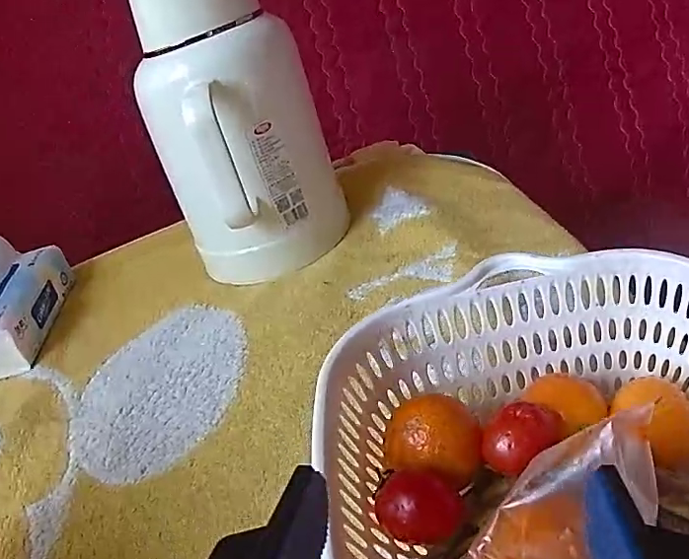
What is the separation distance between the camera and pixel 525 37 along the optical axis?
80.2 centimetres

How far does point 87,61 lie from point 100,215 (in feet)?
0.756

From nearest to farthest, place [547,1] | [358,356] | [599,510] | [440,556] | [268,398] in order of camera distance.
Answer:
[599,510] < [440,556] < [358,356] < [268,398] < [547,1]

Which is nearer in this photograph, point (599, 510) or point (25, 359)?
point (599, 510)

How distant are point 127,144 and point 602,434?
82.7cm

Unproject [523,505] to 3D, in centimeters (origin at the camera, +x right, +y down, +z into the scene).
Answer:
(4.9, 6.3, 15.6)

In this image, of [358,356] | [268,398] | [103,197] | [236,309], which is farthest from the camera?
[103,197]

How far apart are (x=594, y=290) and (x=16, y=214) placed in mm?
886

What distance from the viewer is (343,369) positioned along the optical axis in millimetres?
234

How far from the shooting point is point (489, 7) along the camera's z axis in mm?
794

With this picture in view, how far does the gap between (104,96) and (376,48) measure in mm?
399

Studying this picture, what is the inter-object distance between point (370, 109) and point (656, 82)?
43.7 cm

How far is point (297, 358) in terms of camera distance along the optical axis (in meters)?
0.355

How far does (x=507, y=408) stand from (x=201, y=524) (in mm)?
162

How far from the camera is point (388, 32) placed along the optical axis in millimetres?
807

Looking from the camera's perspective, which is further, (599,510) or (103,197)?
(103,197)

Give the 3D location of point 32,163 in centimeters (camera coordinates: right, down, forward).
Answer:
(-48.5, -18.3, 83.6)

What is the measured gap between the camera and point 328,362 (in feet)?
0.755

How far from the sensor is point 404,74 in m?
0.822

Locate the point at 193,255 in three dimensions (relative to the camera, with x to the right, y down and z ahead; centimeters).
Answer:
(-13.2, -2.2, 52.2)

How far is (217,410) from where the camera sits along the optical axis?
342 mm

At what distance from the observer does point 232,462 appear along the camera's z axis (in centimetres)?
30.4

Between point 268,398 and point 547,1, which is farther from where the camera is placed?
point 547,1
